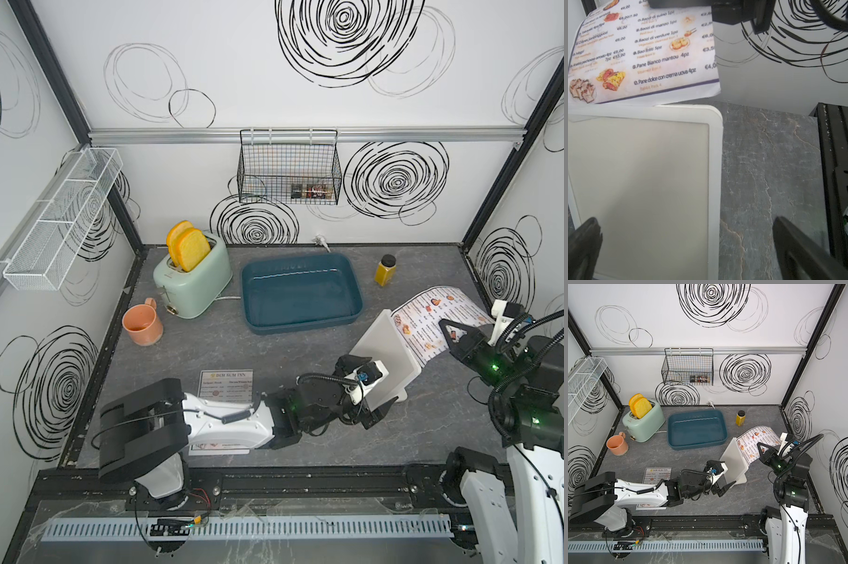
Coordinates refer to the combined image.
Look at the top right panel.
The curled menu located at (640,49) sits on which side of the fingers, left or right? left
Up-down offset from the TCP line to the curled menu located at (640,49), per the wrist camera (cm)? up 6.4 cm
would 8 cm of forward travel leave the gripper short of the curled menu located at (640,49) yep
